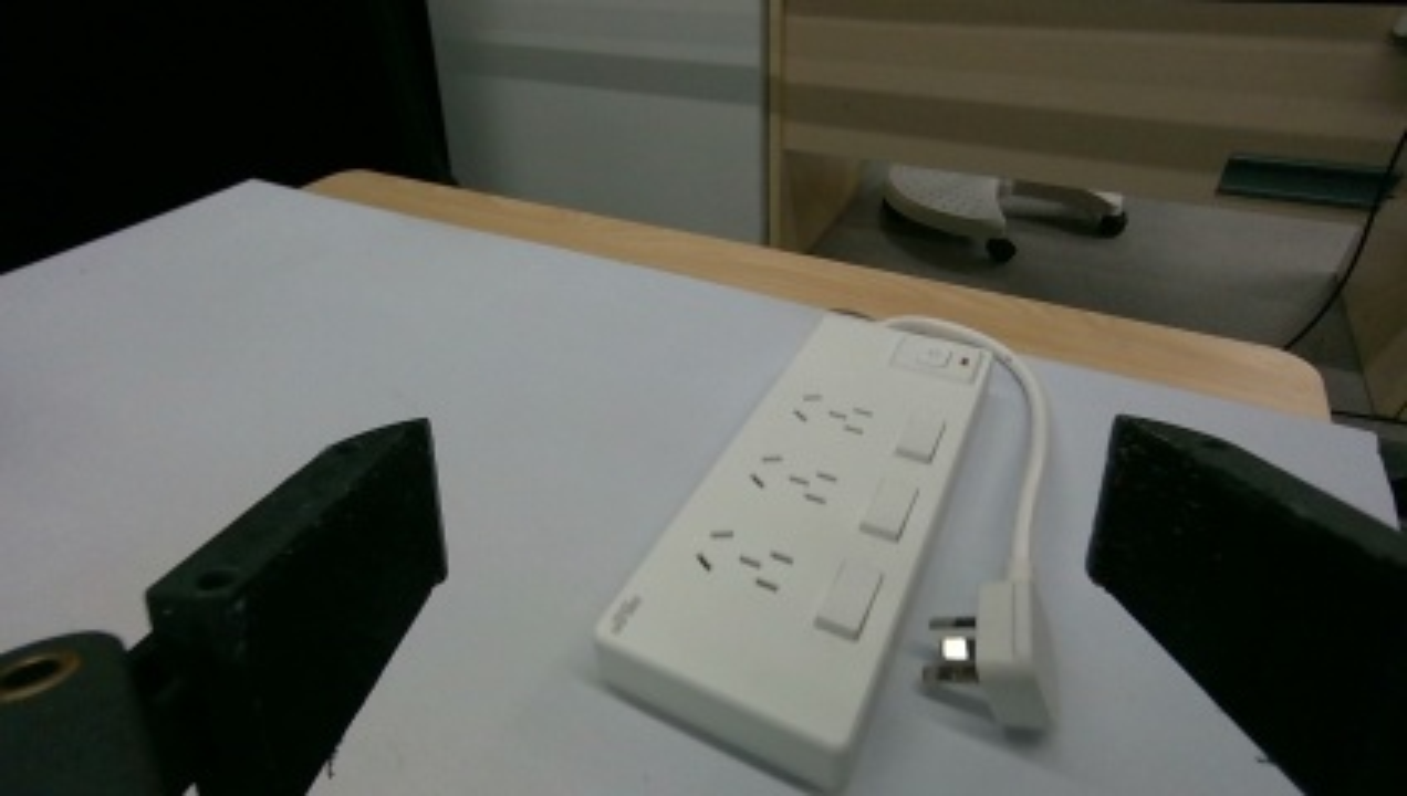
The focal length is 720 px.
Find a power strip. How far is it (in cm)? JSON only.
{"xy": [798, 542], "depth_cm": 25.4}
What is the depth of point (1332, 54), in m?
1.053
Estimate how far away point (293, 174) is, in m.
1.355
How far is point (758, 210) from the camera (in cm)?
160.9
